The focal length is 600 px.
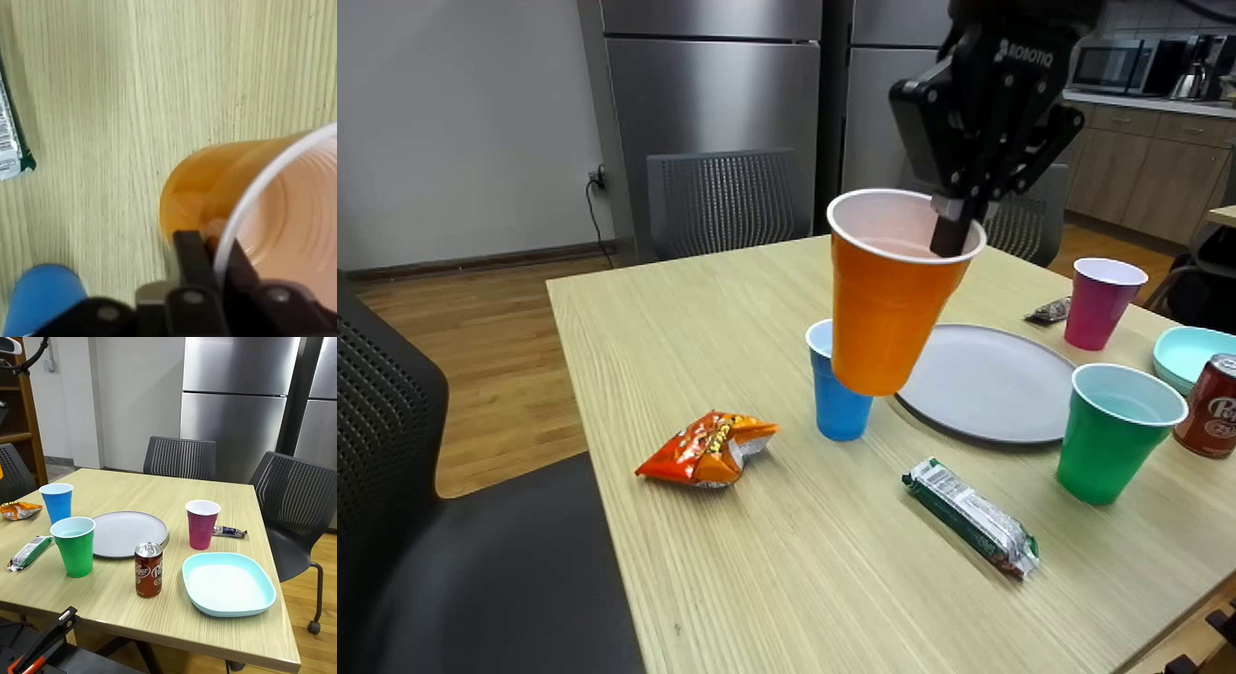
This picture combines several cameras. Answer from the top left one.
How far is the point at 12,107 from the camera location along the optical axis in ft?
1.313

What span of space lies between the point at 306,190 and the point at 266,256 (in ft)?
0.129

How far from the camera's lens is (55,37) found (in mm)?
413

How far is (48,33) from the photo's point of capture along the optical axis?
0.411 metres

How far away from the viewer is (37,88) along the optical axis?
42.0 centimetres

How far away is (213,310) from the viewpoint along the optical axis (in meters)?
0.123

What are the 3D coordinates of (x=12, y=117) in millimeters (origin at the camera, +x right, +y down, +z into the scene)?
(-105, -34, 397)

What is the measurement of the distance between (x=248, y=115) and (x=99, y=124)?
11.2 centimetres

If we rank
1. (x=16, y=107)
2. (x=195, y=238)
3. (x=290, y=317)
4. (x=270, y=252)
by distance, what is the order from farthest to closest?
(x=16, y=107) → (x=270, y=252) → (x=195, y=238) → (x=290, y=317)

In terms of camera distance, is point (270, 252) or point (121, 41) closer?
point (270, 252)

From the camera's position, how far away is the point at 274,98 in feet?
1.529

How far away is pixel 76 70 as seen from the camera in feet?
1.386

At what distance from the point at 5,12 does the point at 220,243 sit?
0.992 feet

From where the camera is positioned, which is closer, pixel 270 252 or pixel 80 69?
pixel 270 252

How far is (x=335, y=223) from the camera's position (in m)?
0.228

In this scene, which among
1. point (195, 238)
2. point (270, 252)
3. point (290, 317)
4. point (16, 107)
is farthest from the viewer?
point (16, 107)

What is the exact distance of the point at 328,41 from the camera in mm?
464

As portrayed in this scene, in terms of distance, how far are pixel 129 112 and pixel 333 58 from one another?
6.14 inches

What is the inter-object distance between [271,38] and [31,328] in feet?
0.866

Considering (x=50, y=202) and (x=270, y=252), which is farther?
(x=50, y=202)

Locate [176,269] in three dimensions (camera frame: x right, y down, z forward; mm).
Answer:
(2, 25, 150)

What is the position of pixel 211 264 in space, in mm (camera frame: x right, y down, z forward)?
(10, 24, 151)

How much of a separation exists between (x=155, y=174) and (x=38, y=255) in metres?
0.109
